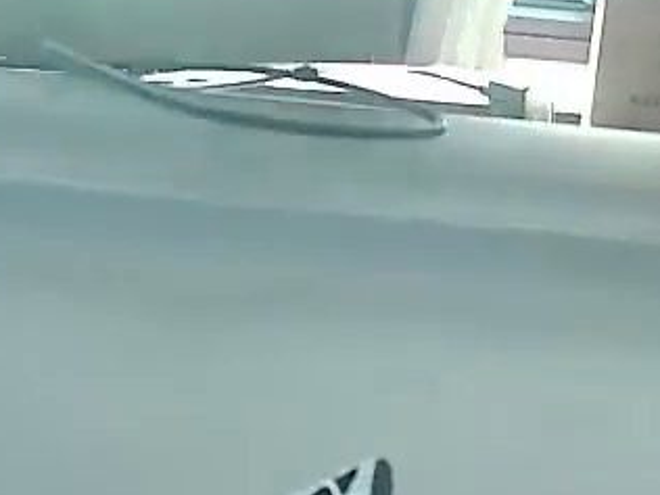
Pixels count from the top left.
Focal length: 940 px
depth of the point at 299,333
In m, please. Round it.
0.30

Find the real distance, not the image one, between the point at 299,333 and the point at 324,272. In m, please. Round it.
0.02

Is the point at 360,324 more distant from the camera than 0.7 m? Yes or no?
No.

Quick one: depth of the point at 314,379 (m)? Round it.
0.30

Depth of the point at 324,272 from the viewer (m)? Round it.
0.30

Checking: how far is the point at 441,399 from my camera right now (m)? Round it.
0.30

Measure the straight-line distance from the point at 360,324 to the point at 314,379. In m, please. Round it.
0.02

